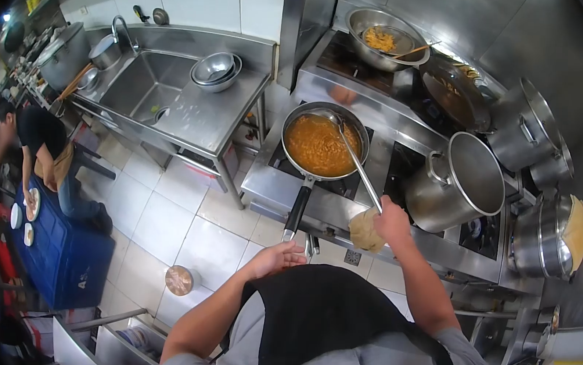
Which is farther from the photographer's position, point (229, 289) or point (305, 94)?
point (305, 94)

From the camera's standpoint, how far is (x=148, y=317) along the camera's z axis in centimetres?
111.6

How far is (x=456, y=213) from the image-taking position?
529 millimetres

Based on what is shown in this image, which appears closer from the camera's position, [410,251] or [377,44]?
[410,251]

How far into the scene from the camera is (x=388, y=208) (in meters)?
0.520

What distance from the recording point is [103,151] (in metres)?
1.571

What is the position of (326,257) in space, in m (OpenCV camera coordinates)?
(0.225, 0.489, 1.418)

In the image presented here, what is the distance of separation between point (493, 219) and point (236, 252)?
1.526 meters

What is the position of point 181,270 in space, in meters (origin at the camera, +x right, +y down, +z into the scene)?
(-0.625, 0.487, 1.087)

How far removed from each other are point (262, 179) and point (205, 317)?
488 mm

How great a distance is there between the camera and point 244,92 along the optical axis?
0.782 meters

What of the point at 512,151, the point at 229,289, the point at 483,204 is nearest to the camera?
the point at 229,289

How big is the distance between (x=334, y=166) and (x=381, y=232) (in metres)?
0.283

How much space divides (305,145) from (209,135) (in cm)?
32.0

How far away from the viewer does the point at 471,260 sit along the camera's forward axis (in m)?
0.880

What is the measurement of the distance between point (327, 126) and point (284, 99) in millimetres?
286

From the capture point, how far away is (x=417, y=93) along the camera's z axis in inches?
32.72

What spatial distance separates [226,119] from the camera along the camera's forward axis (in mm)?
718

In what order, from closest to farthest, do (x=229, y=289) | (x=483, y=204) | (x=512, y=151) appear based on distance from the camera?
(x=229, y=289)
(x=483, y=204)
(x=512, y=151)

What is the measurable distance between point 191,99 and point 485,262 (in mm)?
1502

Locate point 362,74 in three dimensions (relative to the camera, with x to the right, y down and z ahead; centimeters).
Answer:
(29.0, -45.8, 84.0)

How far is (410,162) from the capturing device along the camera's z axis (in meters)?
0.801
